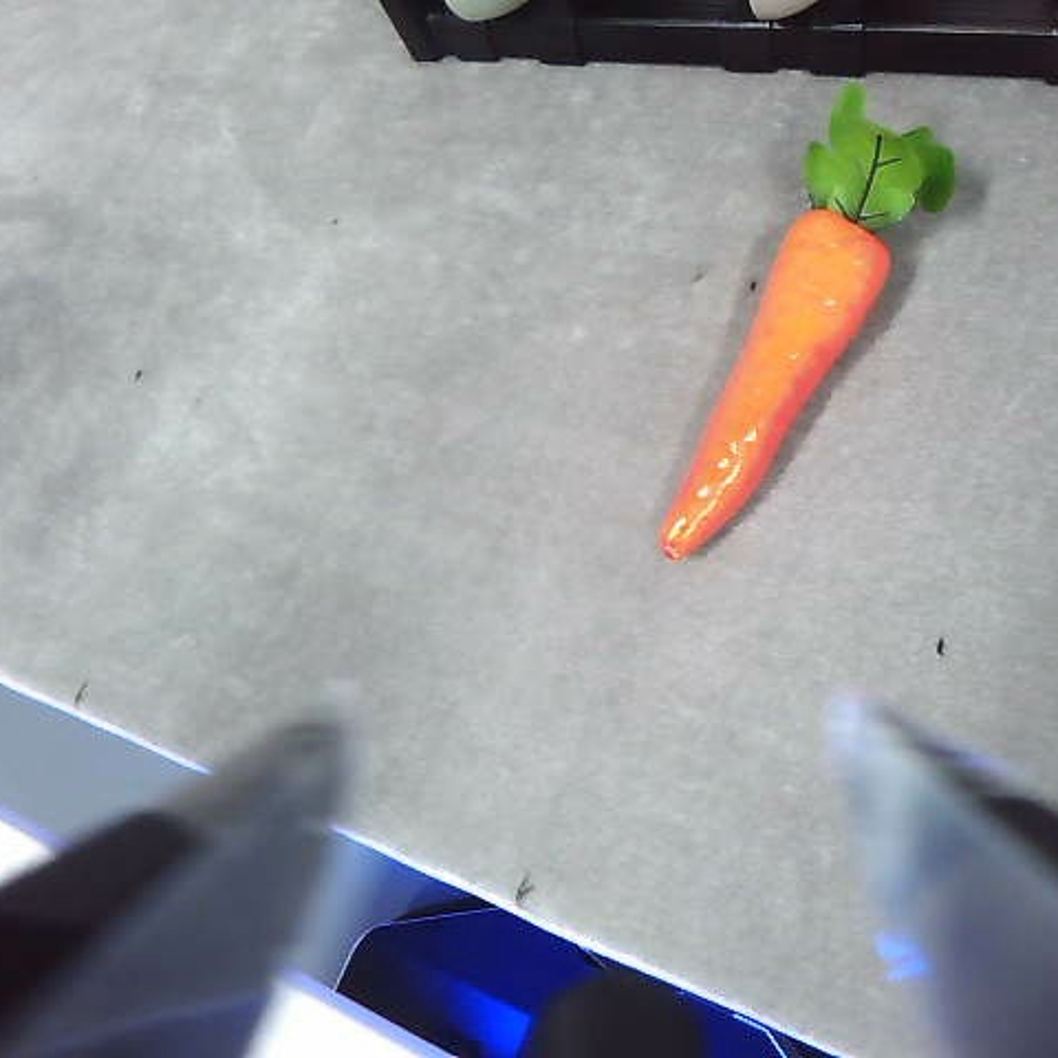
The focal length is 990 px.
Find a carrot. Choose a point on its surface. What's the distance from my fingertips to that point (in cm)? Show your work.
Where the fingertips would meet: pixel (600, 717), depth ≈ 13.4 cm
Carrot: pixel (871, 175), depth ≈ 35.5 cm
Forward = object depth − fingertip depth = 35.5 − 13.4 = 22.1 cm
Right of the fingertips ≈ 9.6 cm
Down from the fingertips ≈ -15.1 cm
Straight-line distance = √(forward² + right² + down²) = √(22.1² + 9.6² + (-15.1)²) = 28.4 cm
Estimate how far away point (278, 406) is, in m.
0.451
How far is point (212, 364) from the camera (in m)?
0.472
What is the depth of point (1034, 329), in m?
0.364
